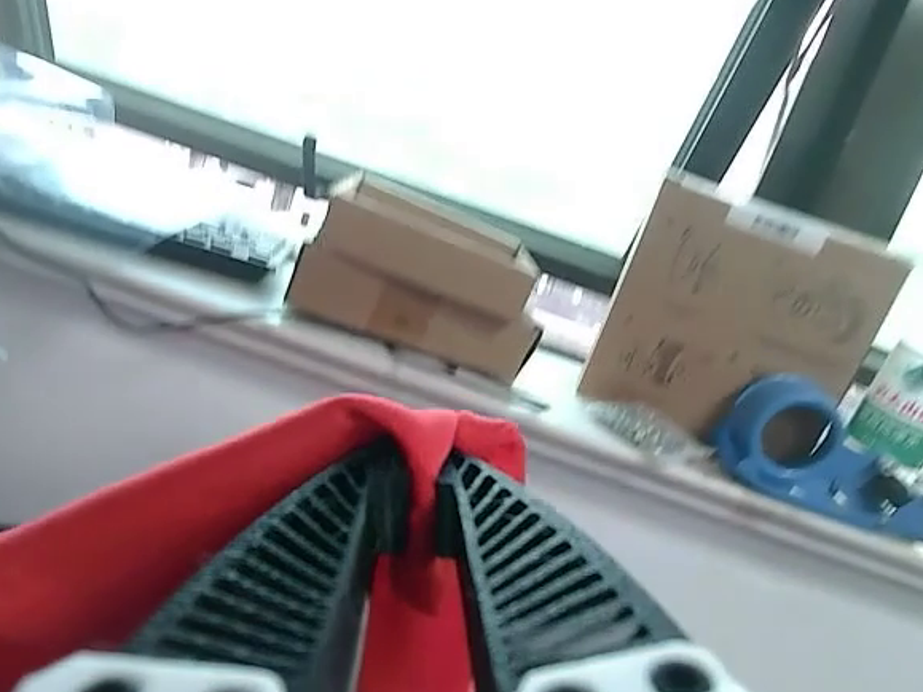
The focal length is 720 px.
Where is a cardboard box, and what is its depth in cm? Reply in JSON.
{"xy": [732, 294], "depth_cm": 54.2}
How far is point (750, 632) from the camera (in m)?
0.541
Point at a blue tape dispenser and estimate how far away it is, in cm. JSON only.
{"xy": [842, 482], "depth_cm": 54.1}
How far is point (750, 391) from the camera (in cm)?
53.9
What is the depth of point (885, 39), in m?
0.603
